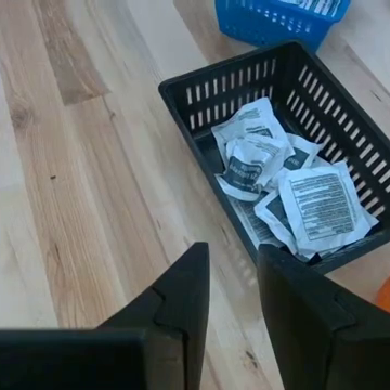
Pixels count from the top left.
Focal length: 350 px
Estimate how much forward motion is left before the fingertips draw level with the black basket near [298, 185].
12.7 centimeters forward.
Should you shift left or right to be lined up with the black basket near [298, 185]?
From what I can see, right.
